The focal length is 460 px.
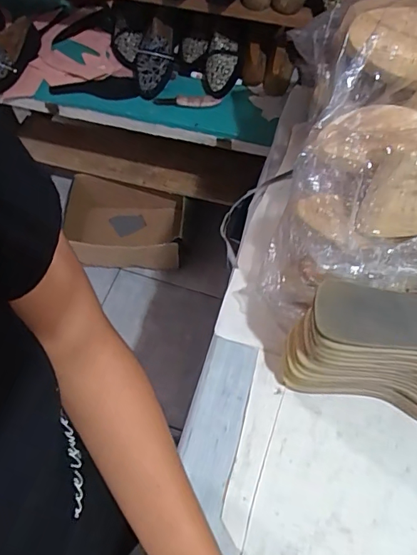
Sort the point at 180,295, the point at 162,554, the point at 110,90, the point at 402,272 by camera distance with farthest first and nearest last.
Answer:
the point at 180,295 > the point at 110,90 > the point at 402,272 > the point at 162,554

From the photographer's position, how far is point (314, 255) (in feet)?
1.355

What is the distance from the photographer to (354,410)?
1.805ft

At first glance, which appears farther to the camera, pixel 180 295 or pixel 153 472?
pixel 180 295

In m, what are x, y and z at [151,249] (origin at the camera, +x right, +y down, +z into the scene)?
(-0.177, -0.086, 1.418)

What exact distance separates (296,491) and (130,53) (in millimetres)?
957

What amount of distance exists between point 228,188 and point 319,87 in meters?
0.784

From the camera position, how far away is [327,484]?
51.1cm

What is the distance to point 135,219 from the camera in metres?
1.617

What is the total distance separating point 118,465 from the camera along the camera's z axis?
0.369 m

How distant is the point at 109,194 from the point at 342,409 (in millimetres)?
1257

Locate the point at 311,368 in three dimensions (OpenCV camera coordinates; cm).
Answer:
(10.4, 9.1, 47.8)

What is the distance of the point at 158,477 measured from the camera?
364 millimetres

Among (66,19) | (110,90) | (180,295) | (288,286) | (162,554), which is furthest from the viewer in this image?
(180,295)

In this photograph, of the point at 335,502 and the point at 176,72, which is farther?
the point at 176,72

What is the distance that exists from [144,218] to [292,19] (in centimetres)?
90.2

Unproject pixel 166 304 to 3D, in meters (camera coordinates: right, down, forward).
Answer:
(-0.136, 0.084, 1.495)

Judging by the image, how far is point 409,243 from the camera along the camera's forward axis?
442 mm

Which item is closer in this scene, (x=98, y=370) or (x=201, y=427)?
(x=98, y=370)

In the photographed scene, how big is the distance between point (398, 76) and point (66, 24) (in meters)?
1.013

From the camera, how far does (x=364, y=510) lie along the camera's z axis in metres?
0.500

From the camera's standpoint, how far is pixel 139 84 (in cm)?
101.8

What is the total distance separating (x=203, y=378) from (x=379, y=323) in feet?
0.741
